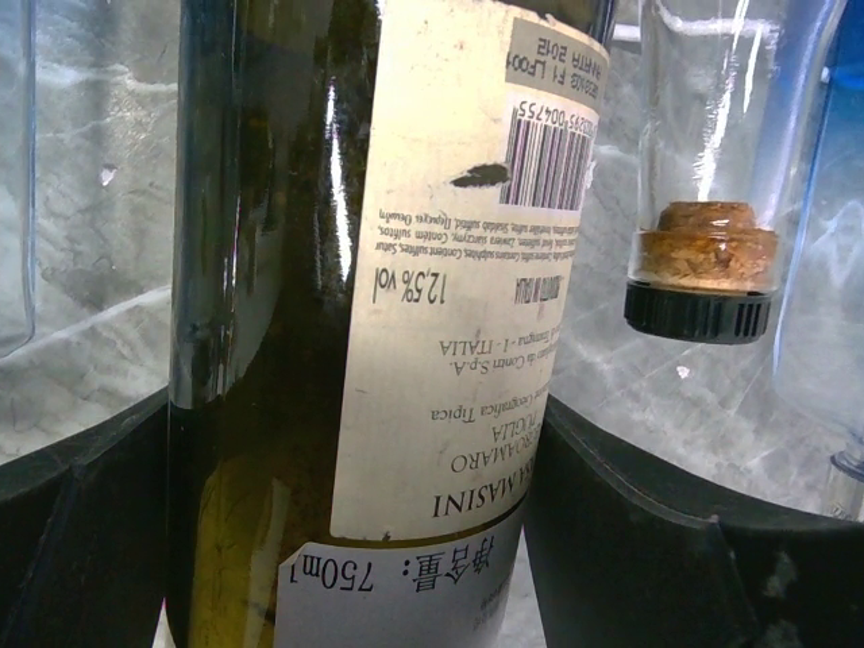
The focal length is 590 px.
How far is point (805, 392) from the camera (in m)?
0.21
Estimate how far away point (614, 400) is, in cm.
19.7
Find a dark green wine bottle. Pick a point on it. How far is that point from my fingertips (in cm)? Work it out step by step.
Where the fingertips would meet: at (353, 395), depth: about 14.9 cm
Dark green wine bottle: at (388, 120), depth: about 7.4 cm
Forward = object depth - fingertip depth = 7.4 - 14.9 = -7.5 cm
Right of the fingertips: about 0.7 cm
Down from the fingertips: about -4.4 cm
Distance = sqrt(forward^2 + right^2 + down^2) = sqrt((-7.5)^2 + 0.7^2 + (-4.4)^2) = 8.7 cm
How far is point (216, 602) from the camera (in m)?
0.10
